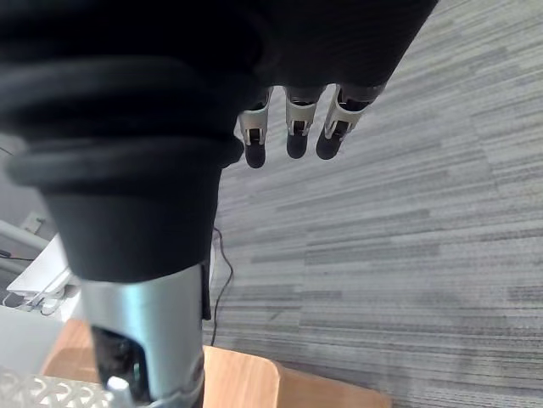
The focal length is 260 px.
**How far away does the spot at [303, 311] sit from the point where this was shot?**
66.5 cm

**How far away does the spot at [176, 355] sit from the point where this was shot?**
6.4 cm

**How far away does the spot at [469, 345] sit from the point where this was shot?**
46.3 cm

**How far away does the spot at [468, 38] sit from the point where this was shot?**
81.9 cm

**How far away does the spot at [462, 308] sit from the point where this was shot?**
49.2 cm

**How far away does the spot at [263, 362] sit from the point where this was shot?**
25.3 cm

